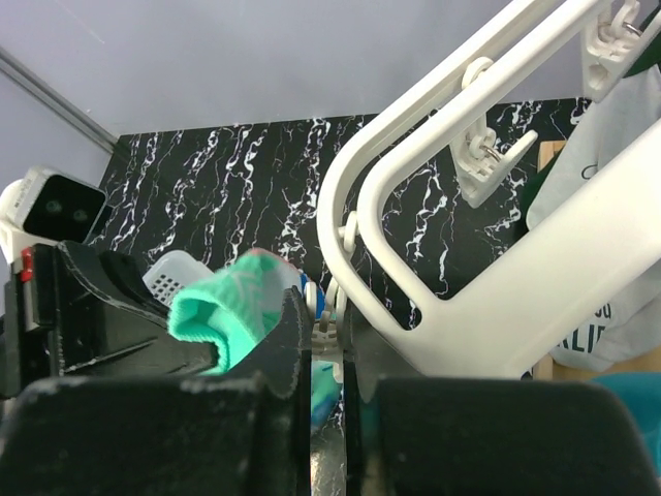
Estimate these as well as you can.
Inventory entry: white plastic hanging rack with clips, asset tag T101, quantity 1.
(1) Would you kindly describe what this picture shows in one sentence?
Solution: A close-up view from a gripper shows its dark jaws by a white plastic frame with clips, with a teal fabric item and another robotic device on the left and a light printed cloth on the right.
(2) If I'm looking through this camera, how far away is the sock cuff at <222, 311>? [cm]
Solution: The sock cuff at <222, 311> sits about 17.7 centimeters away.
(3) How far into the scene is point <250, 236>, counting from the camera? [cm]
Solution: It's about 71.4 centimeters away.
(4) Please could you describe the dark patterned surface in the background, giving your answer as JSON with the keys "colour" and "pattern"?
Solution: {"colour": "black", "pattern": "white marble-like veins"}
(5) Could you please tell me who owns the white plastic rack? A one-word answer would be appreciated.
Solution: Unknown
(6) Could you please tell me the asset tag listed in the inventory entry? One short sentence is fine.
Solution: The asset tag listed is T101.
